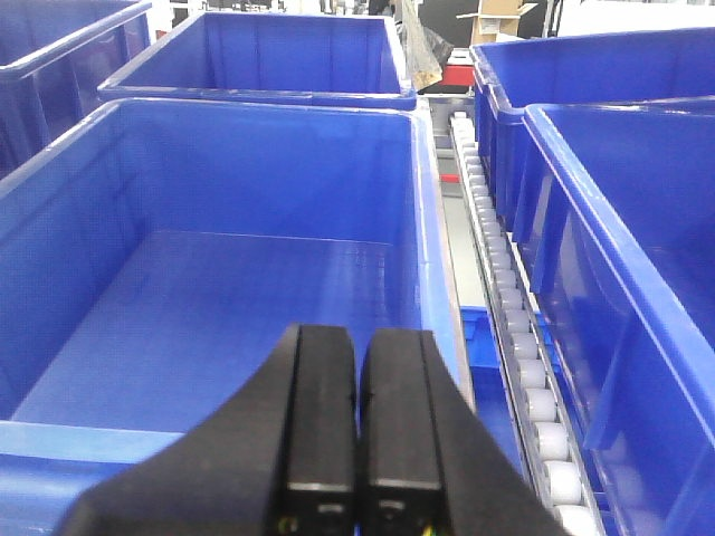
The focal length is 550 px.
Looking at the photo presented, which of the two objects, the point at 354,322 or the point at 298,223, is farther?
the point at 298,223

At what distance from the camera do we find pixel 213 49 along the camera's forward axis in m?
0.999

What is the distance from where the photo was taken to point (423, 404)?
94mm

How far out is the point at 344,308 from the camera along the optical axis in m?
0.538

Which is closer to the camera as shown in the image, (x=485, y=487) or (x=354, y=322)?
(x=485, y=487)

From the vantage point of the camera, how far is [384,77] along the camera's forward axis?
34.00 inches

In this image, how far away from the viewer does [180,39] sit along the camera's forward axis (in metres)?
0.849

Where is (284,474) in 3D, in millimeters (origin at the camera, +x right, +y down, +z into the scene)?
(-8, 32, 76)

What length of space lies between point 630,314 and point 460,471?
0.302 meters

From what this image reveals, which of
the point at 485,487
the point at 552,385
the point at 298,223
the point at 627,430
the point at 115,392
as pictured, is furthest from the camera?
the point at 298,223

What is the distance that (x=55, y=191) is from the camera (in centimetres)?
45.4

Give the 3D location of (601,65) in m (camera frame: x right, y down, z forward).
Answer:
(0.404, -0.278, 0.872)

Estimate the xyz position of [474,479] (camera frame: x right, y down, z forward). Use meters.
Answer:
(0.018, 0.032, 0.075)

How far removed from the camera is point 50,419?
16.50 inches

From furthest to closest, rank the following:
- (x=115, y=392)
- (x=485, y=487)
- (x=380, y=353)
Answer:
(x=115, y=392), (x=380, y=353), (x=485, y=487)

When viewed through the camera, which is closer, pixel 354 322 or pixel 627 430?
pixel 627 430

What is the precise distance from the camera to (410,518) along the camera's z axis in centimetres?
7.8

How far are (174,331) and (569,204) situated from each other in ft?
1.196

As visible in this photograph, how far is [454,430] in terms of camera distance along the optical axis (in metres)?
0.088

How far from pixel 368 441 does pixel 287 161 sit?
0.521 m

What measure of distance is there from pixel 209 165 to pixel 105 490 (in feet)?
1.824

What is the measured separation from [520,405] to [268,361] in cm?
41.6

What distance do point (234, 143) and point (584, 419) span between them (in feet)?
1.360
